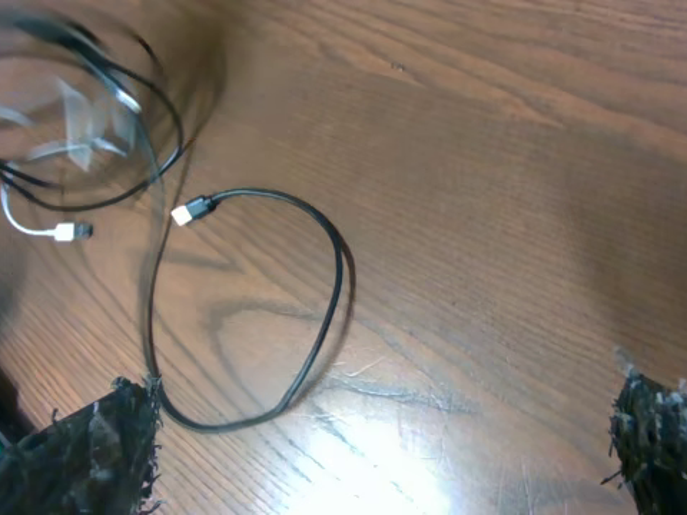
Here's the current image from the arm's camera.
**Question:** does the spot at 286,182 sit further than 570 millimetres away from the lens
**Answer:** No.

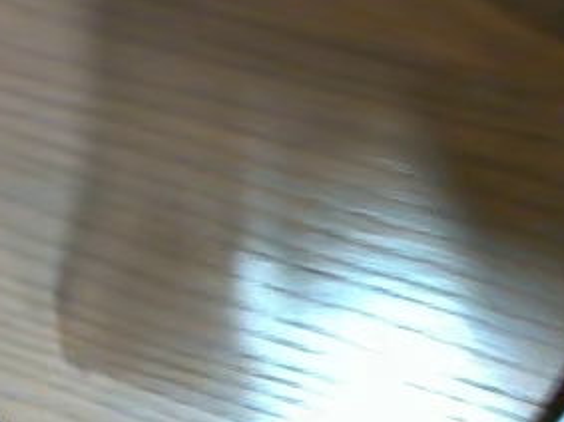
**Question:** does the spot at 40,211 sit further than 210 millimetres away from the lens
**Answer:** No.

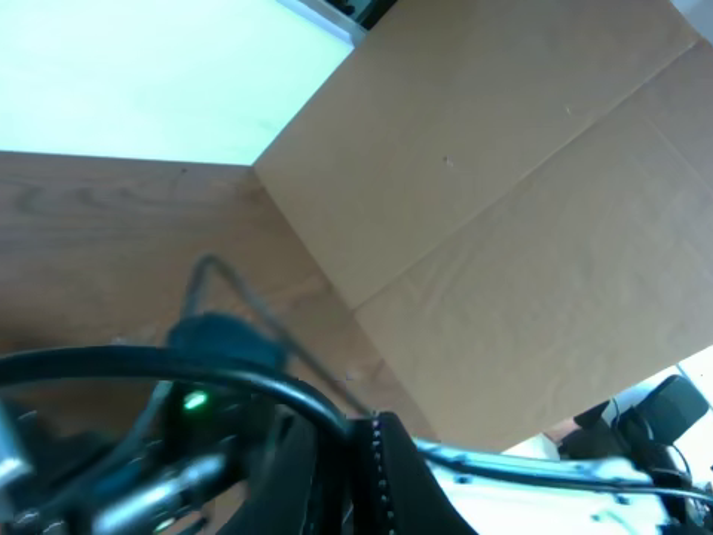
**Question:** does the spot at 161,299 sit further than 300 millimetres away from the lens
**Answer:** Yes.

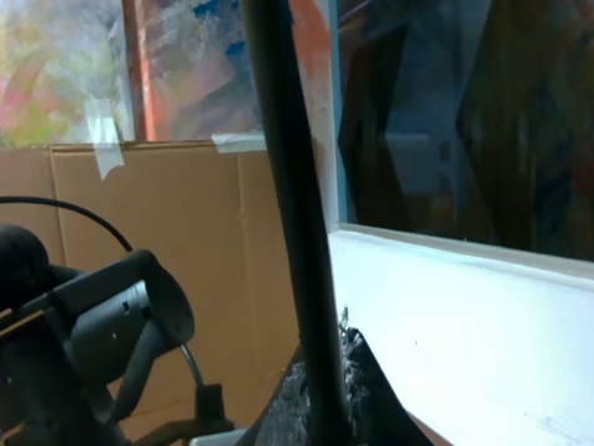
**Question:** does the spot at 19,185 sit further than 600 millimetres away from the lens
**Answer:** Yes.

